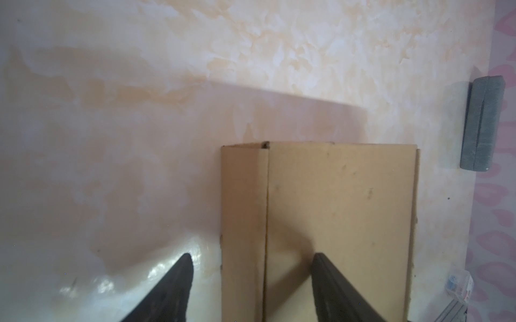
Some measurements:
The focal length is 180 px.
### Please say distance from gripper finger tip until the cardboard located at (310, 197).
4.6 centimeters

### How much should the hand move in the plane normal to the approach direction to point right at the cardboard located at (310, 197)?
3.1 centimeters right / 3.1 centimeters up

